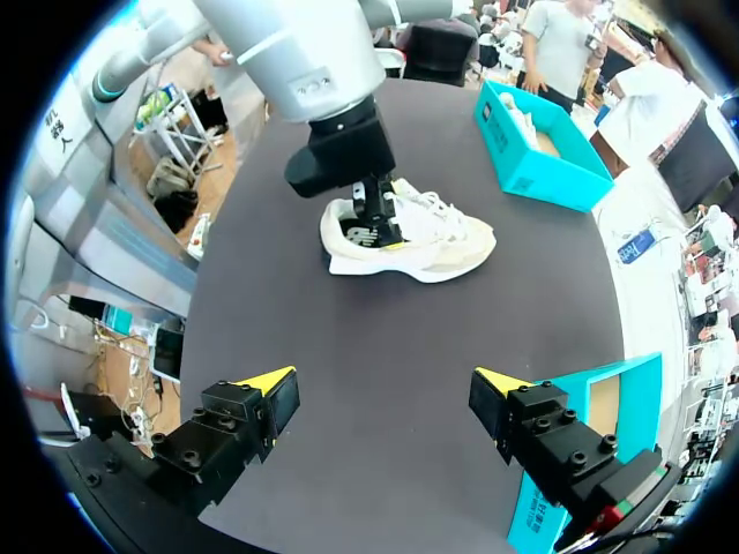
**Pixel x=516, y=104 vs pixel x=471, y=225: how much deeper into the scene is the first? Answer in metres.**
0.169 meters

**Find the depth of pixel x=194, y=296. Answer in metres.**
0.373 meters

**What is the distance between pixel x=522, y=125 and pixel x=545, y=361, measured point to point? Answer in metres.**
0.572 meters

**Which is farther away in this picture, pixel x=565, y=320 or pixel x=522, y=125?**
pixel x=522, y=125

**Is pixel x=545, y=361 out past 0.2 meters from the camera?**
yes

**Does pixel x=401, y=351 fall at a range of less than 0.2 meters from the camera?**
no

**Distance between pixel x=471, y=225 and pixel x=401, y=351 please
Answer in metres.**
0.227 meters

**Length of the straight line joining pixel x=516, y=104 and pixel x=194, y=296? Answer in metres.**
1.011 meters

